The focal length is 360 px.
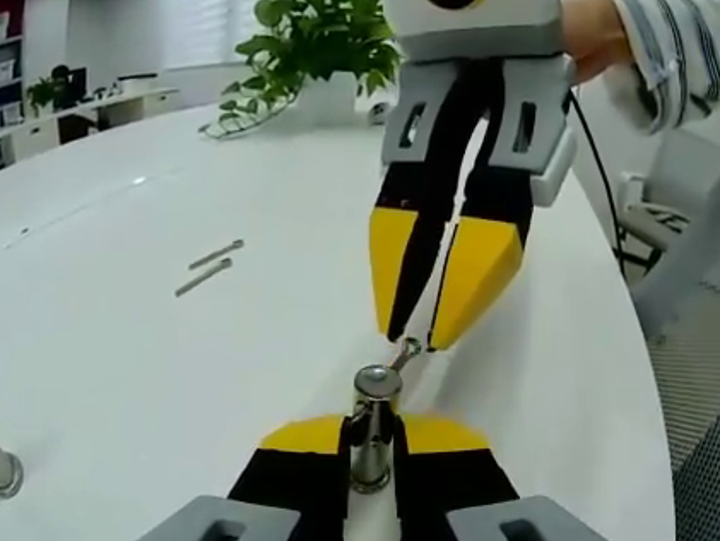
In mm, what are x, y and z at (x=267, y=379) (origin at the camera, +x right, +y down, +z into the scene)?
(-46, 55, 173)

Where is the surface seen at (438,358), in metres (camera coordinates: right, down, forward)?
(0.043, 0.049, 0.193)

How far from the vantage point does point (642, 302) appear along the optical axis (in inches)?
9.58

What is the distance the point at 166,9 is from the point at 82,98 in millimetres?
1368

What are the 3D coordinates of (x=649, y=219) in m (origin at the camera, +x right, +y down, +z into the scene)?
(1.421, -0.235, 1.355)

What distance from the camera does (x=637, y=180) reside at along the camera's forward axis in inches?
57.44

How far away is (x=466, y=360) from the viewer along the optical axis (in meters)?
0.193

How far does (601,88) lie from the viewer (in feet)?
5.385

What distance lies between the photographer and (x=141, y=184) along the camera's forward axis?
406mm

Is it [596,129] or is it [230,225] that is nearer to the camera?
[230,225]

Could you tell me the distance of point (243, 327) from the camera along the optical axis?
0.668 feet

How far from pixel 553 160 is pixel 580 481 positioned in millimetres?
141

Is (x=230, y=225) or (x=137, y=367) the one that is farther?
(x=230, y=225)

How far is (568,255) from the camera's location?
31.0cm

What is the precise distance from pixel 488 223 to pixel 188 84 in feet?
12.523

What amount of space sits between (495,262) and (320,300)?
5.52 inches

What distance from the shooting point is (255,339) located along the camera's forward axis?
196 mm

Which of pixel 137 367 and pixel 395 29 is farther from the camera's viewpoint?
pixel 137 367

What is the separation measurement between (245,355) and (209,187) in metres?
0.282

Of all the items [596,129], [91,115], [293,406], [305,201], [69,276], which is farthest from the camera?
[91,115]

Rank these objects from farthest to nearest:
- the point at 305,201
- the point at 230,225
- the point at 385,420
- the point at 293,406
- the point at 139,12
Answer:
the point at 139,12
the point at 305,201
the point at 230,225
the point at 293,406
the point at 385,420

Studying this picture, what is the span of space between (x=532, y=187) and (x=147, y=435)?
0.191 metres

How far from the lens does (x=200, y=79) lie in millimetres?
2893
